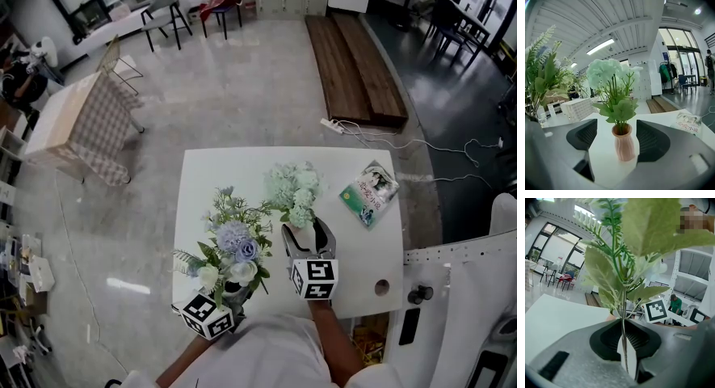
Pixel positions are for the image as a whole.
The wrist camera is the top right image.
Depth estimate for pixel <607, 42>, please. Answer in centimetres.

It's roughly 148.3 cm from the lens.

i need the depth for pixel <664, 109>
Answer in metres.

About 1.310 m from the camera.

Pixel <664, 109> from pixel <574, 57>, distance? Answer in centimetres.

Looks like 429.6 cm.

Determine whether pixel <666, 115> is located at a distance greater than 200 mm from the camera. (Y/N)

Y

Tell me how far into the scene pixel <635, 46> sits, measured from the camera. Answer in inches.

That's 93.4 in.

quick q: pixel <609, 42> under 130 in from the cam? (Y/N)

Y

